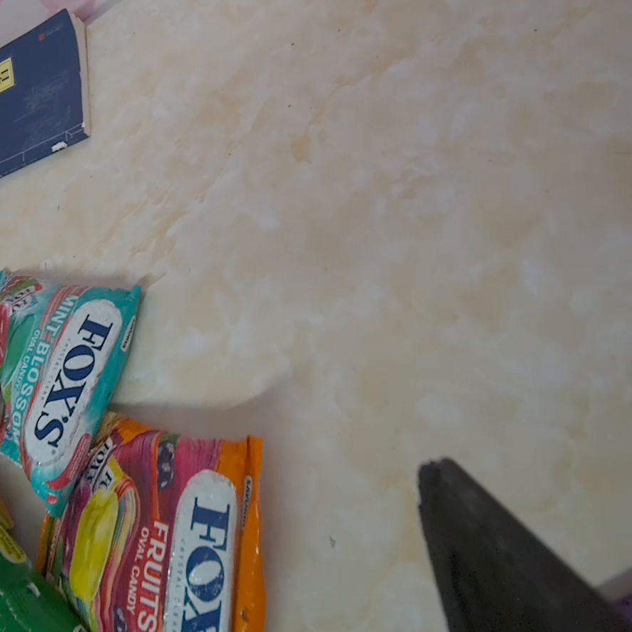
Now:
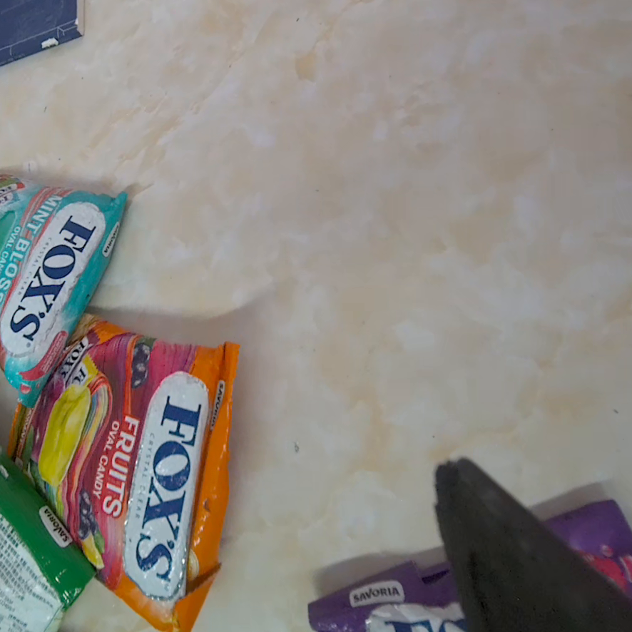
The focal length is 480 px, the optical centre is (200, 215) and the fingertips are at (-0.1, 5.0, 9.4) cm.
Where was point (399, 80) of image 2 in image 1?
[391, 156]
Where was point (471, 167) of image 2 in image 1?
[473, 235]
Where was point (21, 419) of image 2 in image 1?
[50, 529]
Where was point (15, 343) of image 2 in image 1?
[40, 451]
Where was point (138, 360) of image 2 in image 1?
[163, 460]
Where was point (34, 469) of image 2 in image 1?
[65, 584]
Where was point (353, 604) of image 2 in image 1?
out of view
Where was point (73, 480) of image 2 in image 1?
[105, 595]
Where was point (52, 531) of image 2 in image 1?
out of view
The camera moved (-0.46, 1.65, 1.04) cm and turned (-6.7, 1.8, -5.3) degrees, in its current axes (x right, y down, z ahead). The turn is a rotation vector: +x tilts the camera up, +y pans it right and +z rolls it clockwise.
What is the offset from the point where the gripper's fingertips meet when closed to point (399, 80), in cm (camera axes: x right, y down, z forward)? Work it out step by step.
Match in image 1: (391, 156)
Lens distortion: small, but non-square pixels can throw off triangulation
Estimated depth ≈ 28.7 cm
Right of the camera ≈ 11.9 cm
Down from the camera ≈ -7.6 cm
From the fingertips = (right, down, depth) - fingertips = (11.9, -7.6, 28.7) - (-0.1, 5.0, 9.4) = (12.0, -12.6, 19.3) cm
Between the fingers? no
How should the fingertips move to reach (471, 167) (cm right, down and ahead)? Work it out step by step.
Match in image 1: (473, 235)
Lens distortion: small, but non-square pixels can throw off triangulation
Estimated depth ≈ 25.8 cm
Right of the camera ≈ 14.6 cm
Down from the camera ≈ -2.4 cm
From the fingertips = (right, down, depth) - fingertips = (14.6, -2.4, 25.8) - (-0.1, 5.0, 9.4) = (14.7, -7.4, 16.4) cm
Between the fingers? no
